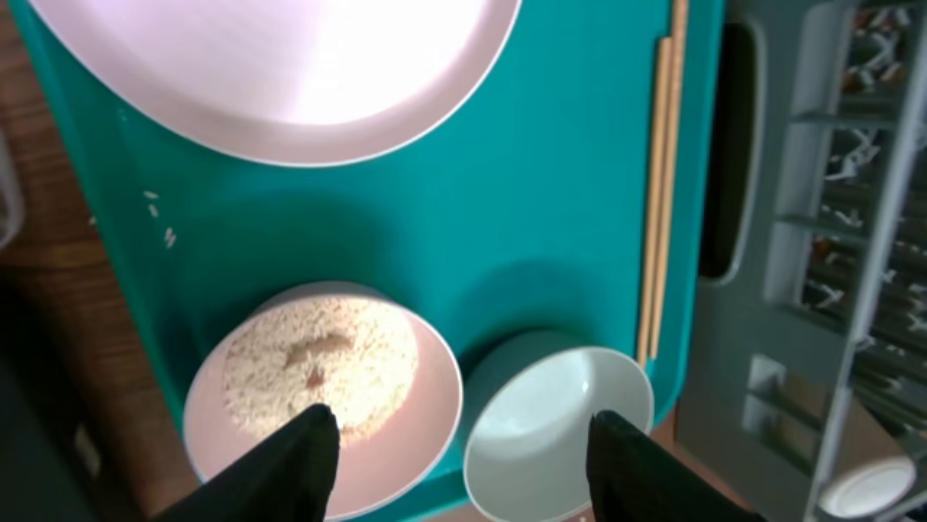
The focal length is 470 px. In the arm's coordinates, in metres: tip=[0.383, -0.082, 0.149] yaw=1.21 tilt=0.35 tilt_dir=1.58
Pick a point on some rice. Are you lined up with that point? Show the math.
Rice: at (326, 350)
Where the gripper would land: (361, 232)
Error right in the picture ≈ -0.023 m
Error up in the picture ≈ -0.053 m
Picture right, in the arm's axes = (cos(yaw), sin(yaw)) = (cos(1.21), sin(1.21)) = (0.353, 0.936)
Picture up, in the arm's axes = (-sin(yaw), cos(yaw)) = (-0.936, 0.353)
Move = error right * picture right + error up * picture up = -0.023 * (0.353, 0.936) + (-0.053) * (-0.936, 0.353) = (0.041, -0.040) m
New position = tip + move = (0.383, -0.082) + (0.041, -0.040) = (0.424, -0.122) m
Length of the move = sqrt(0.041^2 + (-0.040)^2) = 0.057 m
Lined up (within 0.02 m)? 0.057 >= 0.02, so no
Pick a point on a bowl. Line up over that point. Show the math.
Bowl: at (387, 461)
Where the gripper would land: (361, 232)
Error right in the picture ≈ 0.002 m
Error up in the picture ≈ -0.113 m
Picture right, in the arm's axes = (cos(yaw), sin(yaw)) = (cos(1.21), sin(1.21)) = (0.353, 0.936)
Picture up, in the arm's axes = (-sin(yaw), cos(yaw)) = (-0.936, 0.353)
Move = error right * picture right + error up * picture up = 0.002 * (0.353, 0.936) + (-0.113) * (-0.936, 0.353) = (0.106, -0.038) m
New position = tip + move = (0.383, -0.082) + (0.106, -0.038) = (0.489, -0.120) m
Length of the move = sqrt(0.106^2 + (-0.038)^2) = 0.113 m
Lined up to begin with (within 0.02 m)? 0.113 >= 0.02, so no
